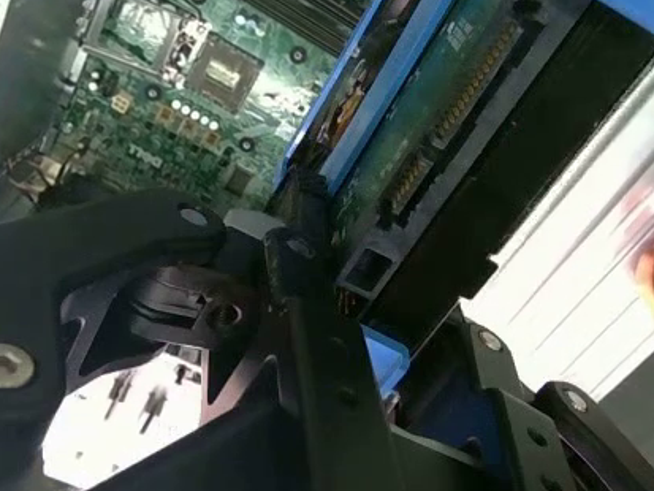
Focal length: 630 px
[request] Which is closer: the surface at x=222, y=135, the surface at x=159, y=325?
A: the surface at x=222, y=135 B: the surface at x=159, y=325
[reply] B: the surface at x=159, y=325
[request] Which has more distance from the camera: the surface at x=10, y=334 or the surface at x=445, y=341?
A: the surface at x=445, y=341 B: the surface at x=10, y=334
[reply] A: the surface at x=445, y=341
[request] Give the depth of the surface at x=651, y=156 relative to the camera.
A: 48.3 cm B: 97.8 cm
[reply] A: 48.3 cm
